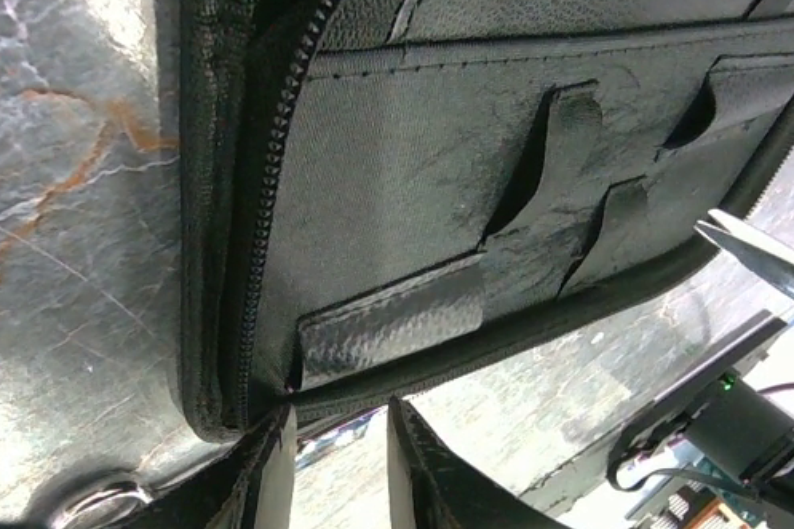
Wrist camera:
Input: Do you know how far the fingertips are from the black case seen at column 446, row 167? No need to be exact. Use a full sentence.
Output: The distance separating the black case from the fingertips is 6 centimeters.
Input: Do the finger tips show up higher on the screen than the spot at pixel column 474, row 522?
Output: Yes.
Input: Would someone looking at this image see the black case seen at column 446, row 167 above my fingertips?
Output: Yes.
